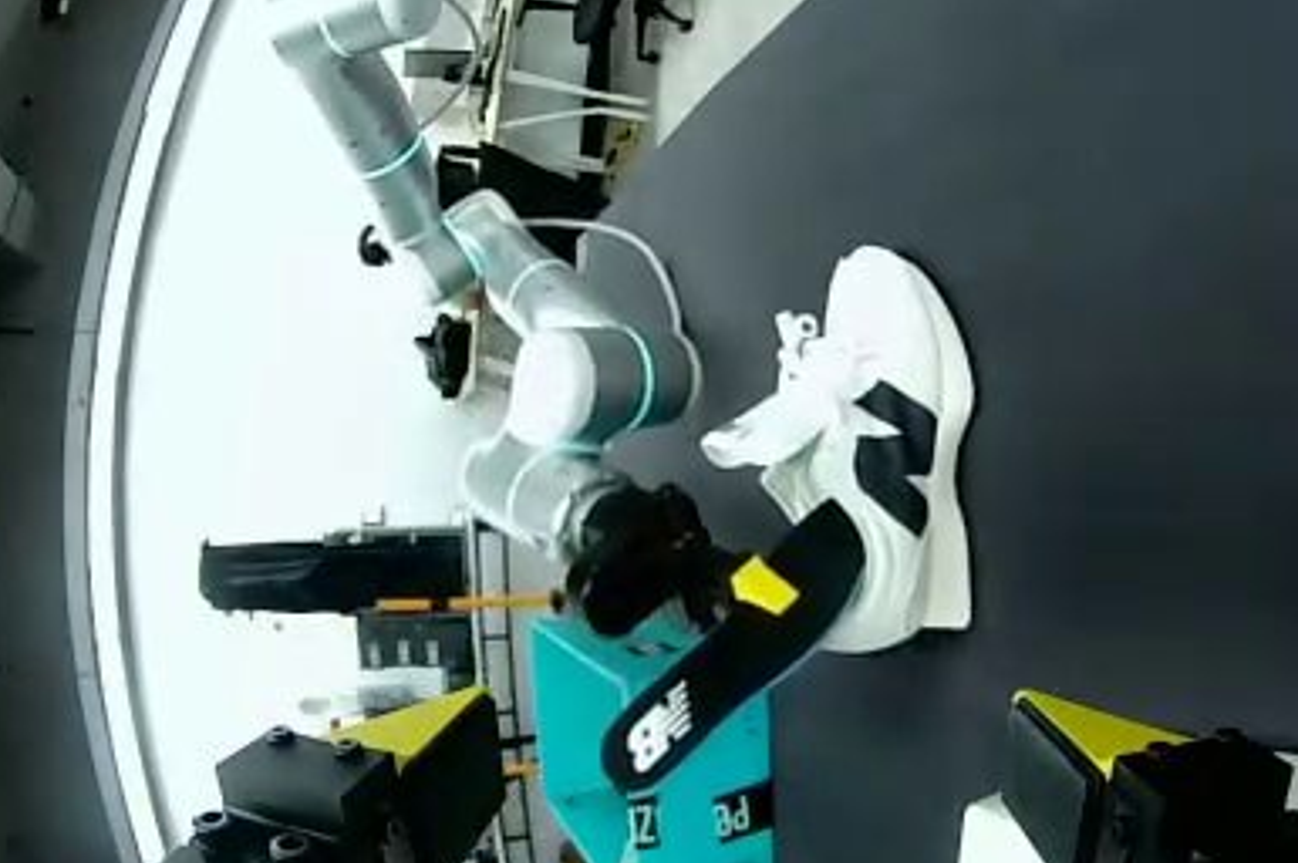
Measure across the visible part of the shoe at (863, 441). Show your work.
Physical size: about 25.2 cm
Opposite edges: (788, 315), (969, 619)
Size in pixels = sqrt((969 - 788)^2 + (619 - 315)^2) = 354 px
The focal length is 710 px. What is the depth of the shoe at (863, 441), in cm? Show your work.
Distance from the camera = focal length * physical size / size in pixels = 710 * 25.2 / 354 = 50.5 cm
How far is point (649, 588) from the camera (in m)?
0.517
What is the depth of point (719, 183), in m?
0.822
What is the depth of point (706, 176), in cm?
85.0
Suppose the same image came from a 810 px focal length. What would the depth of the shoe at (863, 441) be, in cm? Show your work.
Distance from the camera = focal length * physical size / size in pixels = 810 * 25.2 / 354 = 57.7 cm
